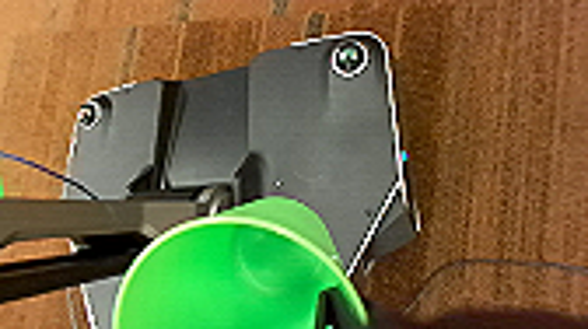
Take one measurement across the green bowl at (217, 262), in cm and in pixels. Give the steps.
True size ≈ 8.9 cm
Edge pixels: (134, 262), (341, 262)
Apparent size = 341 - 134 = 207 px
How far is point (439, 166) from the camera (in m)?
0.67
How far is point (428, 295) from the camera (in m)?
0.65
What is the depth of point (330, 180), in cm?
45.3
